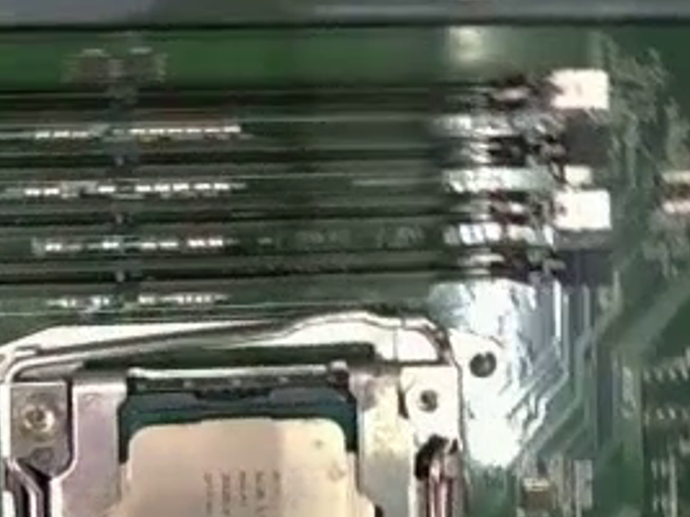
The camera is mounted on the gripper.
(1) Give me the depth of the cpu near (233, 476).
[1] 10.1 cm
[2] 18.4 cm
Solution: [2] 18.4 cm
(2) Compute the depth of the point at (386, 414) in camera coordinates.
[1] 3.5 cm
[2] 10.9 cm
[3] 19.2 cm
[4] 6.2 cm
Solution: [3] 19.2 cm
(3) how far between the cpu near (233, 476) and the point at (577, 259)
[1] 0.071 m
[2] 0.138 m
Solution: [1] 0.071 m
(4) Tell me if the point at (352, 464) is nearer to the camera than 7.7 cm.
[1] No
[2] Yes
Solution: [1] No
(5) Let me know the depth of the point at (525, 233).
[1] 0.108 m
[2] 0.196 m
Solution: [2] 0.196 m
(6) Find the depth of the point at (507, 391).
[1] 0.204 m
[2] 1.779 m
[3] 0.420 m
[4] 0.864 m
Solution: [1] 0.204 m
